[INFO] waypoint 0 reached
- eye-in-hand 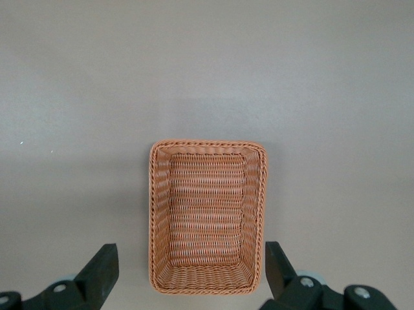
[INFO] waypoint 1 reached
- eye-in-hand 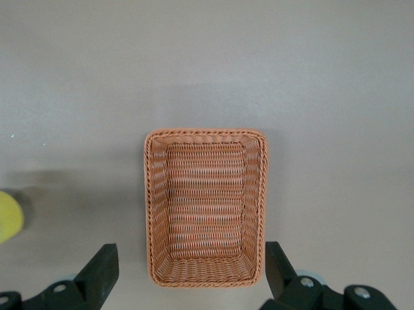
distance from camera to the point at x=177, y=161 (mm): 556
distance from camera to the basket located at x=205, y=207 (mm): 569
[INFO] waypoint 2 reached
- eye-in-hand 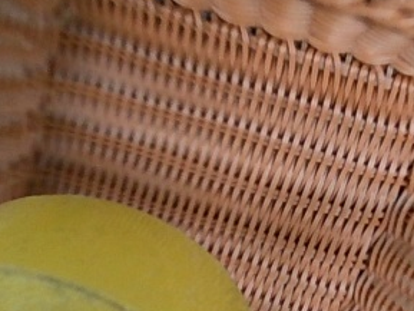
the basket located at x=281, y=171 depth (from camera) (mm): 260
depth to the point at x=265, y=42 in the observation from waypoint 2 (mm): 241
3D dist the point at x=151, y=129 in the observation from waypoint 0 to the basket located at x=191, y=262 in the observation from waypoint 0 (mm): 329
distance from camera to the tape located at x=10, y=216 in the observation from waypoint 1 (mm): 519
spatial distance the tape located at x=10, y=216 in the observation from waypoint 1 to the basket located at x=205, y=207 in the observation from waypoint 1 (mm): 413
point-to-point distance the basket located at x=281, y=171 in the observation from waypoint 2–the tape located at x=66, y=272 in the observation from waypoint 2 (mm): 162
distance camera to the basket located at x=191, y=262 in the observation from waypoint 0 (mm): 600
